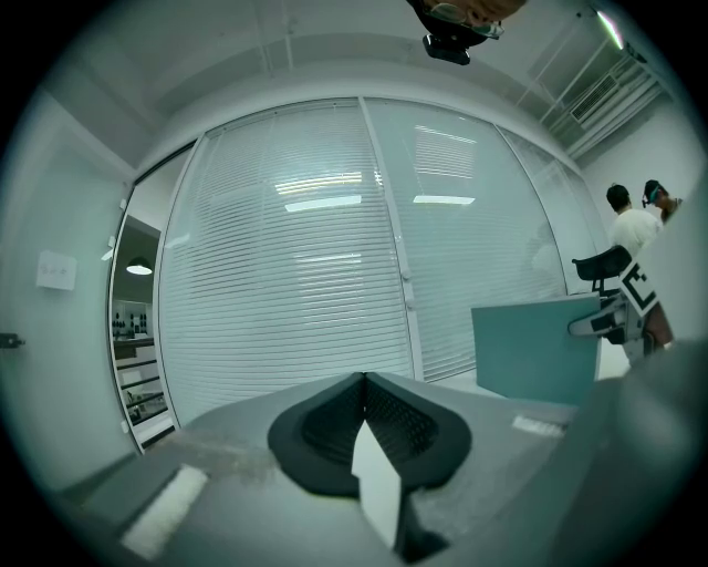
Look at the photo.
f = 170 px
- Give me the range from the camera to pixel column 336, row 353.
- 0.508 m.
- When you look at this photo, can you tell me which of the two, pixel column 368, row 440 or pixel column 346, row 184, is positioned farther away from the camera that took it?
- Pixel column 346, row 184.
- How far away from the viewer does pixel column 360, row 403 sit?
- 0.091 m.
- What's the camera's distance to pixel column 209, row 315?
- 0.511 m.
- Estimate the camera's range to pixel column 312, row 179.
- 0.616 m.
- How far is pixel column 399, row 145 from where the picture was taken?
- 0.661 m.
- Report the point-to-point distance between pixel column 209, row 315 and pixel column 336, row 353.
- 0.509 m.
